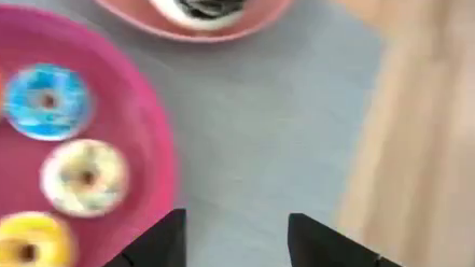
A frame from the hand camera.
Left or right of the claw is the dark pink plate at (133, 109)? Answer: left
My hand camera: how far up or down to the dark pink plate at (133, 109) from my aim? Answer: up 0.4 inches
